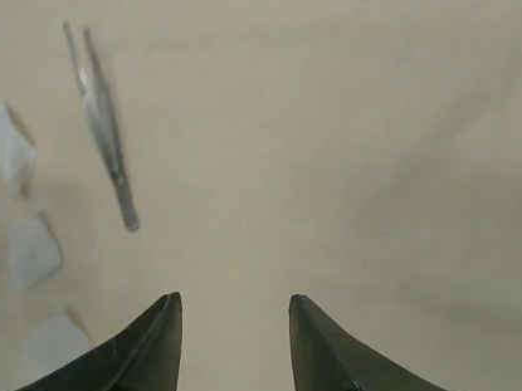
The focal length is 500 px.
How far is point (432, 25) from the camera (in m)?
0.20
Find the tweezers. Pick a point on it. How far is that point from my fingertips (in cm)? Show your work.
Where the fingertips would meet: pixel (234, 306), depth ≈ 14.9 cm
Tweezers: pixel (106, 127), depth ≈ 31.7 cm
Forward = object depth − fingertip depth = 31.7 − 14.9 = 16.8 cm
Right of the fingertips ≈ -8.4 cm
Down from the fingertips ≈ -9.4 cm
Total distance = √(forward² + right² + down²) = √(16.8² + (-8.4)² + (-9.4)²) = 21.0 cm
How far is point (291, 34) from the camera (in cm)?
23.7
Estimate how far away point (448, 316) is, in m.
0.21
